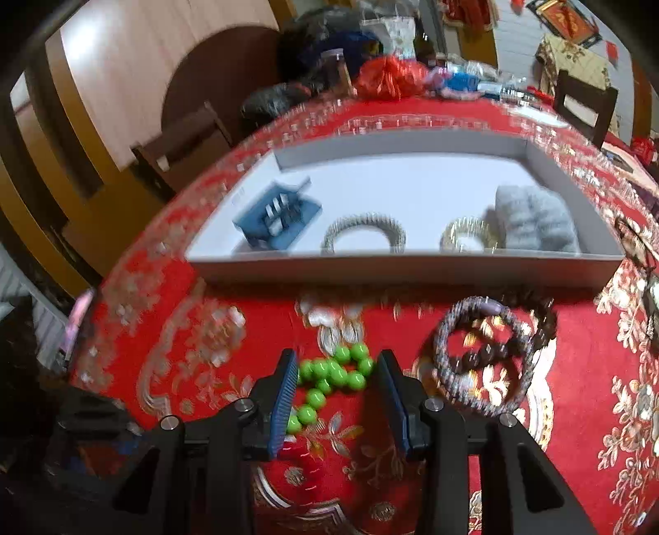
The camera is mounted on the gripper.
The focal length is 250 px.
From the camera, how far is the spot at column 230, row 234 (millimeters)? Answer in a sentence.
The distance from the camera to the spot at column 230, row 234 is 236 millimetres.
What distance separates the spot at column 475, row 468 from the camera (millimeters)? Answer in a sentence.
In this image, the depth of the spot at column 475, row 468 is roughly 81 millimetres.
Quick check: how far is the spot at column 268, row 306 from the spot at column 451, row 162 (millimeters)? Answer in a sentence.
The distance from the spot at column 268, row 306 to the spot at column 451, row 162 is 244 millimetres.
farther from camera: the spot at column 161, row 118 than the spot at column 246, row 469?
Yes
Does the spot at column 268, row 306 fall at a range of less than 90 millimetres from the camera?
No
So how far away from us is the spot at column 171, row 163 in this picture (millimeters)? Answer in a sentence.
The range from the camera to the spot at column 171, row 163 is 705 millimetres.
